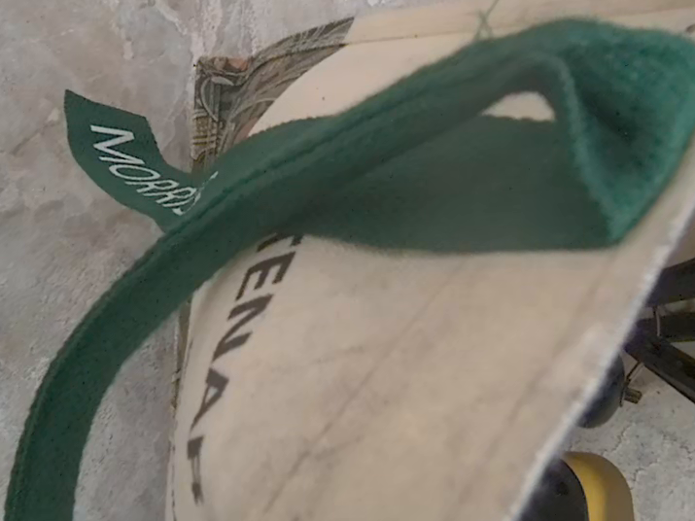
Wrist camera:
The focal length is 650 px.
Prompt: How far does the point at <257, 2> lie from the point of view of this shot? Measure in cm.
Response: 36.5 centimetres from the camera.

Prompt: depth from camera for the point at <184, 90>
Measure in cm.
Response: 35.0 centimetres or so.

Prompt: distance from camera to the point at <84, 25>? Measure in cm.
Response: 34.9 centimetres or so.

Prompt: Under 27 centimetres from the camera, the point at <145, 111>? Reply YES or NO.
Response: NO

Prompt: Next, the distance between the point at <145, 111> and the point at <257, 2>. Measure in cm.
Response: Around 8.7 centimetres, point to point.

Prompt: Give the depth of the point at <3, 36> relative to the camera. Measure in cm.
Response: 34.2 centimetres or so.

Prompt: From where this photo was taken, how far away is the point at <47, 168>? Measure in cm.
Response: About 33.2 centimetres.

